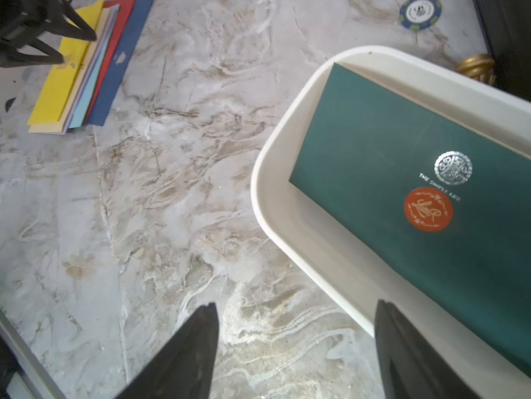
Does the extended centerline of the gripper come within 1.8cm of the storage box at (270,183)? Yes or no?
No.

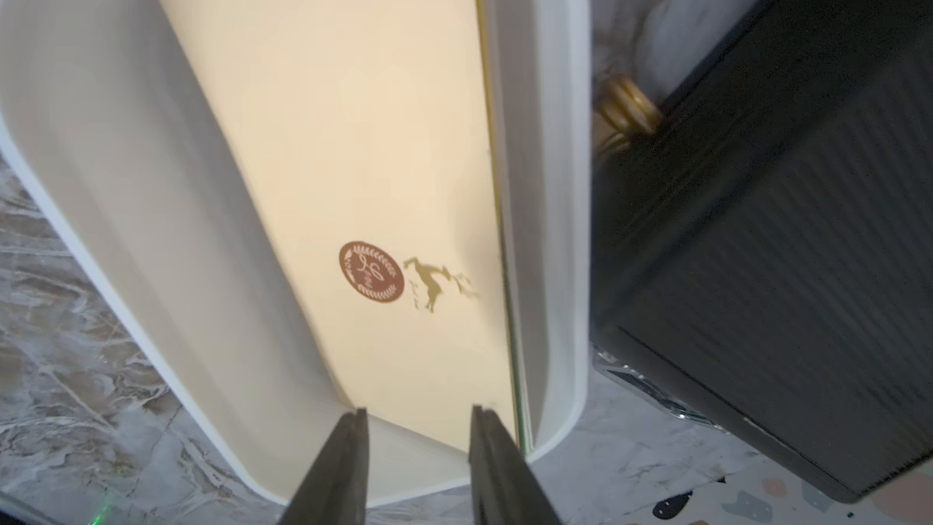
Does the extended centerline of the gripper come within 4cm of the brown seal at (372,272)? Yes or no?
Yes.

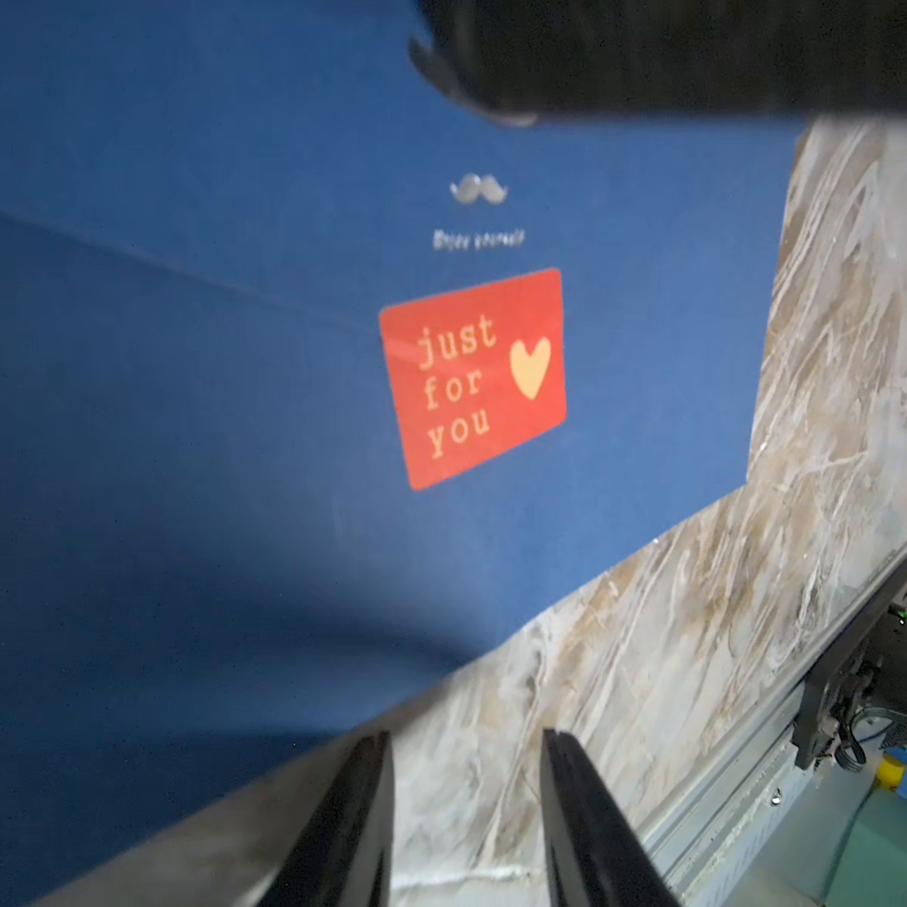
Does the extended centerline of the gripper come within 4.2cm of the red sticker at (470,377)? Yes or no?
No.

